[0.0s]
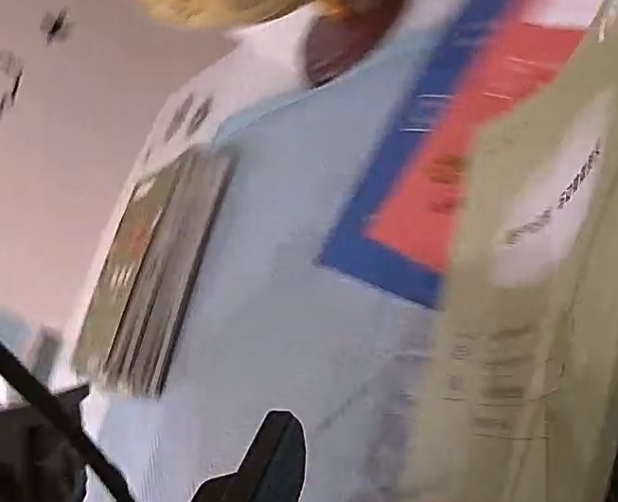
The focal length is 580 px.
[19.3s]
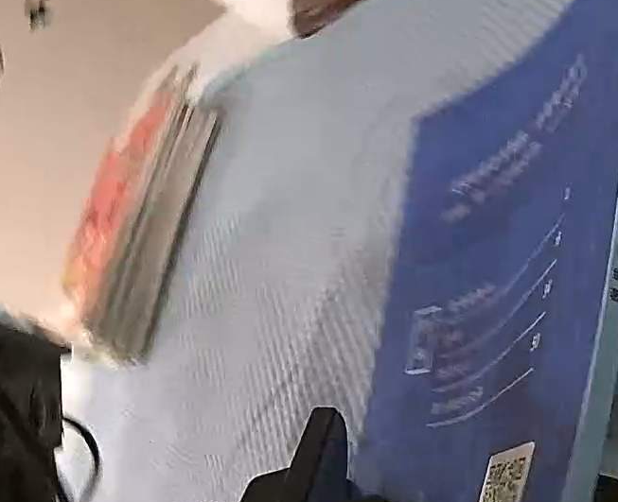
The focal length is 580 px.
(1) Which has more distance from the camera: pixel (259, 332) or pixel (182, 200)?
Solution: Pixel (182, 200)
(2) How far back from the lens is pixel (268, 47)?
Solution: 21.8 in
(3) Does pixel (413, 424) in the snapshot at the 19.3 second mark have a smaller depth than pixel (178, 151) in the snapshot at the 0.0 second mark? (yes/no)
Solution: Yes
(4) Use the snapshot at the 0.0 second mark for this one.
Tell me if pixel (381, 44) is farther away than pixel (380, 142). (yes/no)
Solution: Yes
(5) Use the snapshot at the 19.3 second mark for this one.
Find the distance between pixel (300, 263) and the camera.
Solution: 12.8 in
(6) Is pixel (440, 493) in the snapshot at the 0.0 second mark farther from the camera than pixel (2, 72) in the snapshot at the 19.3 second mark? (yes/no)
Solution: No
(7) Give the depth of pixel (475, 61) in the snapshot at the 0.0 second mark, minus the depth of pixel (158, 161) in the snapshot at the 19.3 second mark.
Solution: -6.3 in
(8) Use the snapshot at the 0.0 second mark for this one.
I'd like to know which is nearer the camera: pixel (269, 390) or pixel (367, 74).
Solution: Pixel (269, 390)
